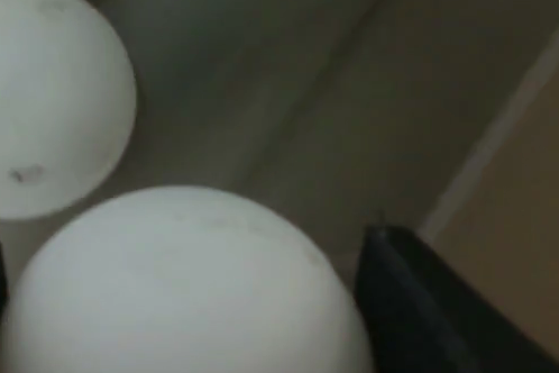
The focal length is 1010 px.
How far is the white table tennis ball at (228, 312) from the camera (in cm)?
10.1
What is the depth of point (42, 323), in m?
0.098
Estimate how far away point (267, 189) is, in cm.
18.4
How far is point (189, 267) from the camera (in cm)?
9.7
